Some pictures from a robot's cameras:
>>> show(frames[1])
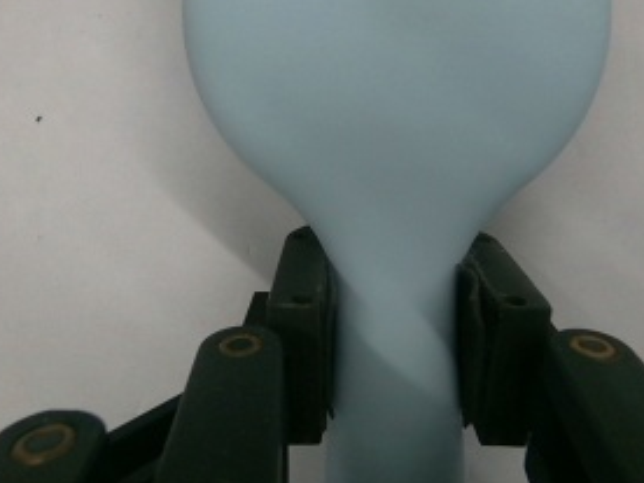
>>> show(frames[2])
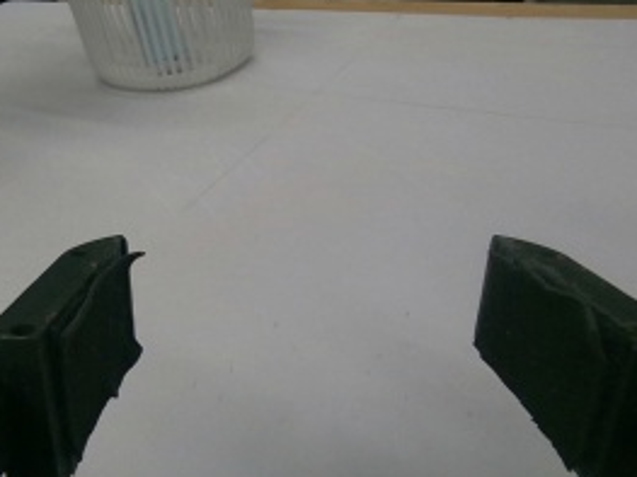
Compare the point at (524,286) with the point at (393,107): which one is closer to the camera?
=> The point at (524,286).
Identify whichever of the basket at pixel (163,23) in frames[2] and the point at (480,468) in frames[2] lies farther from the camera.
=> The basket at pixel (163,23) in frames[2].
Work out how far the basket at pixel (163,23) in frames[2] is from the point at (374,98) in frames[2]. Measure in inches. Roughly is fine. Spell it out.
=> Five inches.
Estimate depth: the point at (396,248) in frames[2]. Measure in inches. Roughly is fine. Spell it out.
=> Eight inches.
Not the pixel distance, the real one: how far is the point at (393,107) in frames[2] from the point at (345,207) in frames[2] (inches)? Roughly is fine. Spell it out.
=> Four inches.
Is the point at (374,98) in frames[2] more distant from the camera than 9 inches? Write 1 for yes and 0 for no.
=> 1
